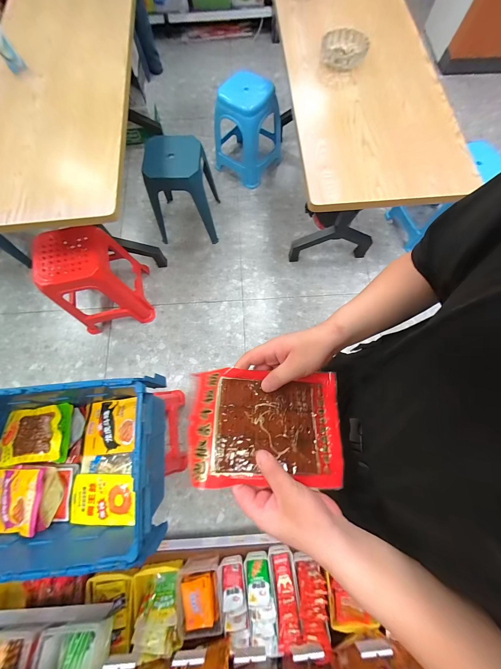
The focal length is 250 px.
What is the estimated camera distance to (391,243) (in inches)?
67.24

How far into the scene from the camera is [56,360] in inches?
57.10

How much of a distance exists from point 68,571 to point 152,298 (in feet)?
4.143

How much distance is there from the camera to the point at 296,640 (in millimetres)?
888

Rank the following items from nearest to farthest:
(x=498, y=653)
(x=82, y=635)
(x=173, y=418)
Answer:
(x=498, y=653) < (x=82, y=635) < (x=173, y=418)

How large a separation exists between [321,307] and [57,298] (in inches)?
53.84

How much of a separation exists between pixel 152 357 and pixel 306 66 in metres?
1.513

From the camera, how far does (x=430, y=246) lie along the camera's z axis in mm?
365

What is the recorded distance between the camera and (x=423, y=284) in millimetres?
387

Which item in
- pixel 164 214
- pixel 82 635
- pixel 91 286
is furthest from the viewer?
pixel 164 214

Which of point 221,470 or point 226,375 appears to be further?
point 226,375

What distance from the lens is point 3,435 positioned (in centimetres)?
82.8

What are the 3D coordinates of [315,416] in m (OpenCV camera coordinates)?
(0.095, 0.121, 0.368)

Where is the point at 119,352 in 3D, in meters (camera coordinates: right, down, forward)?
(-0.747, 0.107, 1.430)

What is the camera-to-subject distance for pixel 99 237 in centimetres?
124.4

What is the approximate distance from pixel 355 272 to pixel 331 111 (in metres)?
0.866

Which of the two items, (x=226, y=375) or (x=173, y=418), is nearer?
(x=226, y=375)

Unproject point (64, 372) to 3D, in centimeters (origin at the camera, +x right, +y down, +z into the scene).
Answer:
(-105.6, 22.0, 142.6)

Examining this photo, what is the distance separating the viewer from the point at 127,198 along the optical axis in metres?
1.739

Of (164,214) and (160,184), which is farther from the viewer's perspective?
(164,214)

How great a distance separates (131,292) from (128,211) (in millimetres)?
762

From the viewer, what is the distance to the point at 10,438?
812 millimetres

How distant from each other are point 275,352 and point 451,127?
1.259 m
